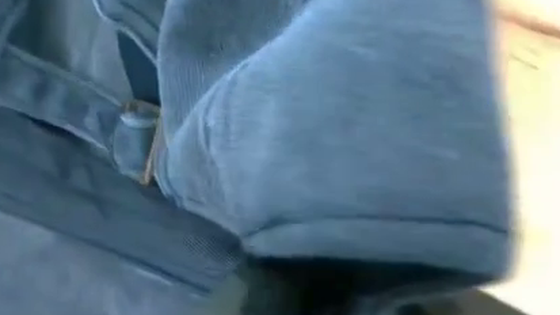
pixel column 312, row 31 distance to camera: 3 in.
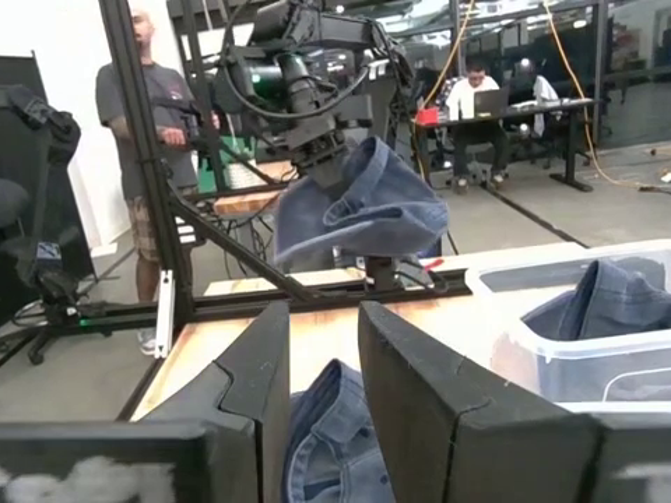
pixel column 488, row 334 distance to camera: 27 in.
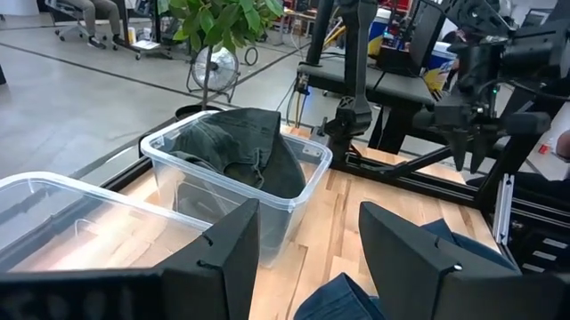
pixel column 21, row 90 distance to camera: 113 in.
